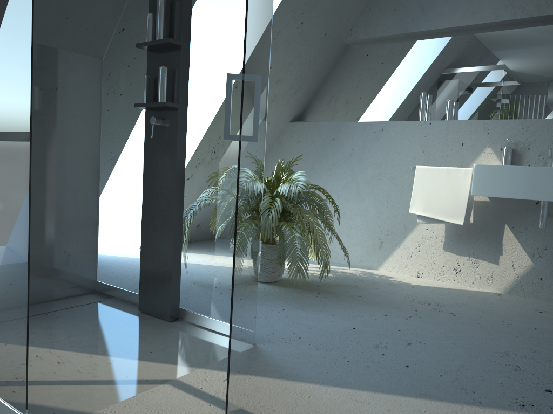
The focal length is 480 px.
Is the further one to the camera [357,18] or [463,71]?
[357,18]

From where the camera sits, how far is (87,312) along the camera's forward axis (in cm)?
249

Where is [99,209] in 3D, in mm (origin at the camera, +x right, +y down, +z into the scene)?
(-1044, 14, 2827)

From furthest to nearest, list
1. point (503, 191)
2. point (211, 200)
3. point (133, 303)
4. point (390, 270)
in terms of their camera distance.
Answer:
point (390, 270)
point (503, 191)
point (133, 303)
point (211, 200)

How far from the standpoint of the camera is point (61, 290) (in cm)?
270

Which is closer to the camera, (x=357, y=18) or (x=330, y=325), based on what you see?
(x=330, y=325)

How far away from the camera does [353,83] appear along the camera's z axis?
418 centimetres

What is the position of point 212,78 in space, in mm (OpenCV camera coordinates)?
(-301, -605, 2251)

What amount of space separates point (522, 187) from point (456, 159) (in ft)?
2.25

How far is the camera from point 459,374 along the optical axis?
1946 mm

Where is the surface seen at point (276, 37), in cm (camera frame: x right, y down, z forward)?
(0, -126, 356)

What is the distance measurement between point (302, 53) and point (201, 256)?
2.22m

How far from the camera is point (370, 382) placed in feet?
5.98

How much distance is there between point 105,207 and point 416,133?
7.76 ft

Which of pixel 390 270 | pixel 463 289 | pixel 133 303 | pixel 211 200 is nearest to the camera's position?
pixel 211 200

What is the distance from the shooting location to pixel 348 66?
13.8 ft

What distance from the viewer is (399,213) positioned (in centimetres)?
384

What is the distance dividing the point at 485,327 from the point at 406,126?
5.79ft

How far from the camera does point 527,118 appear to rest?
3.38m

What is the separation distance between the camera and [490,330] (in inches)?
99.9

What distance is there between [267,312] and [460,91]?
2296mm

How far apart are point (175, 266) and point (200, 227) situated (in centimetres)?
24
